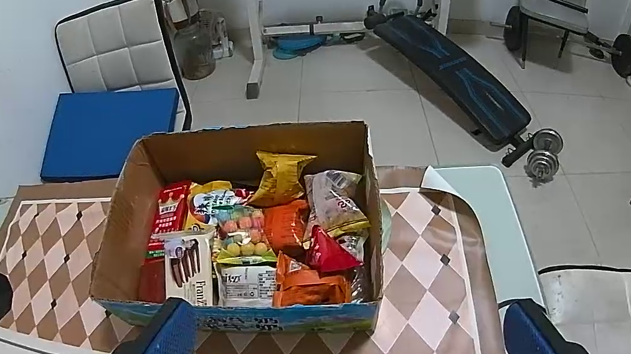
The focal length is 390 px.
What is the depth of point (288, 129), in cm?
49.9
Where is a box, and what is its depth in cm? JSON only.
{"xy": [200, 156], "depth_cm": 52.8}
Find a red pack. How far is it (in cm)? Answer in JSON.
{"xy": [172, 198], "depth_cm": 52.8}
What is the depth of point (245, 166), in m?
0.550
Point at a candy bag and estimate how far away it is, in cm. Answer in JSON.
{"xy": [280, 187], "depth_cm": 50.4}
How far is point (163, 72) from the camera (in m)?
1.035
